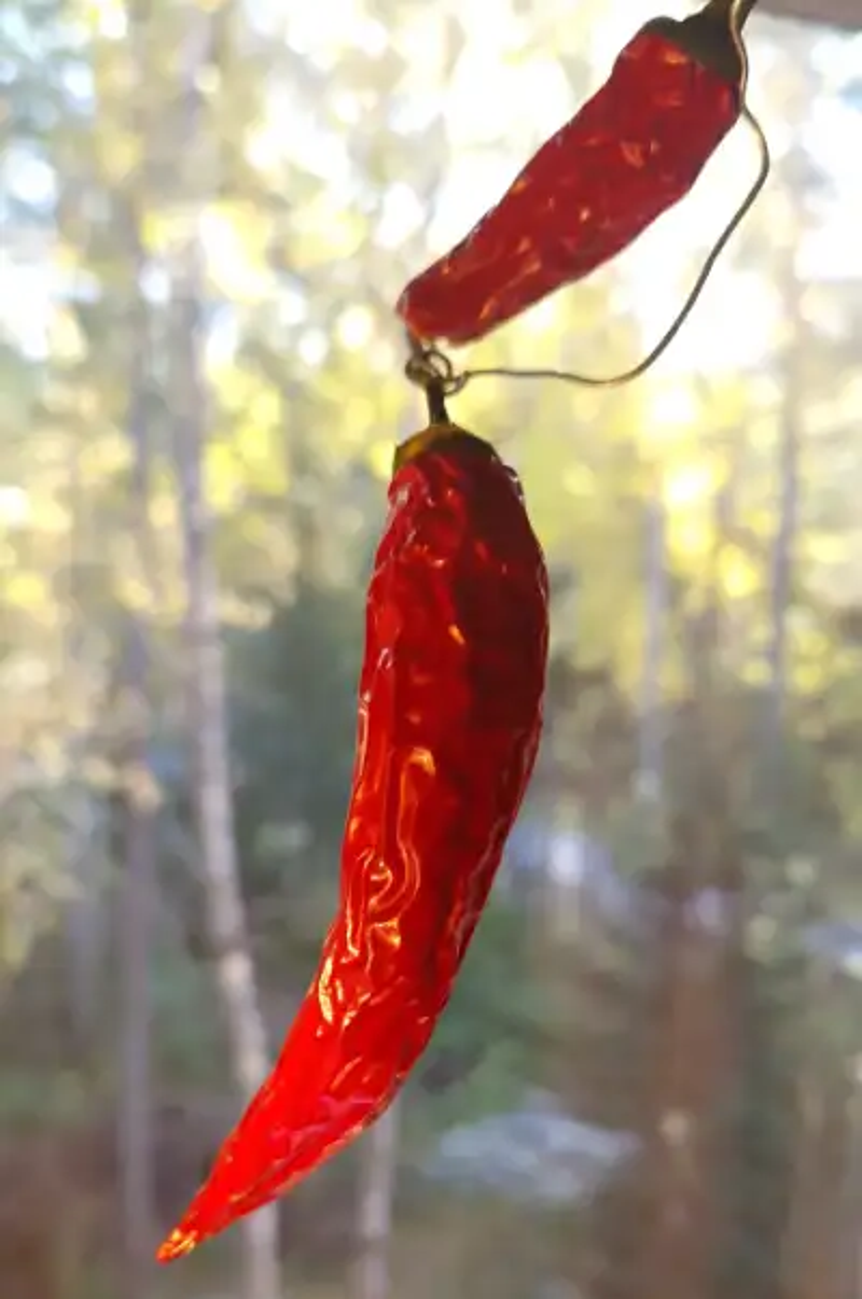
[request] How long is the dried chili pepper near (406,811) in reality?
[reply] It's about 90 mm long.
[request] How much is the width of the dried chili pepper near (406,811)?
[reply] That'd be about 16 mm.
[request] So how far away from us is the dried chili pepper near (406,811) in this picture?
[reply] The camera is 252 mm from the dried chili pepper near (406,811).
